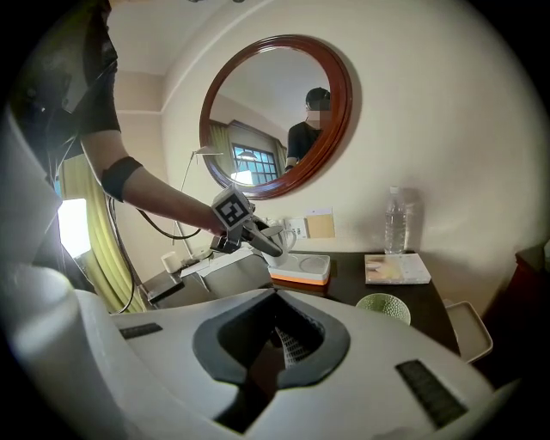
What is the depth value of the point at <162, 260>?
20.6 in.
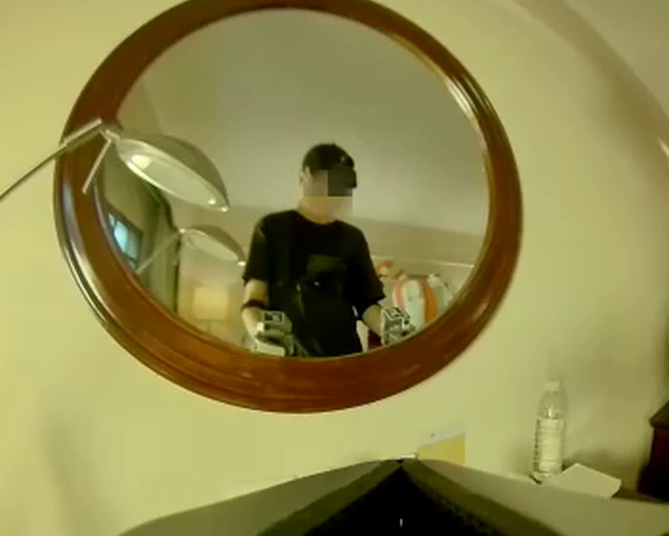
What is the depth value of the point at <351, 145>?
18.6 in.
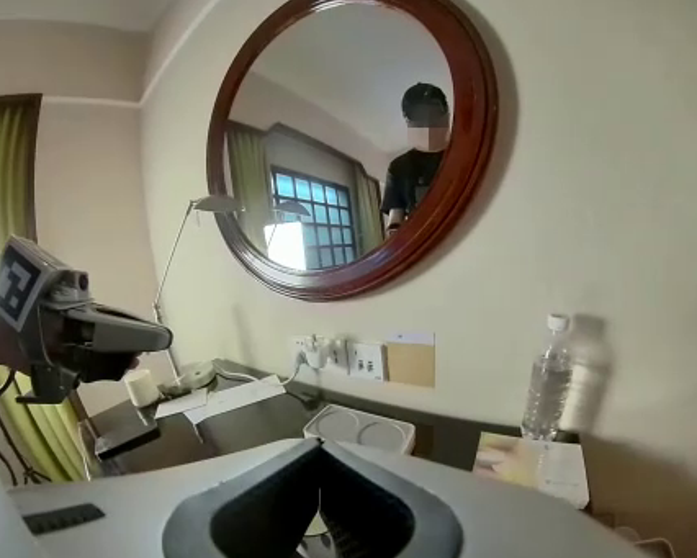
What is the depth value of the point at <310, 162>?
21.3 in.
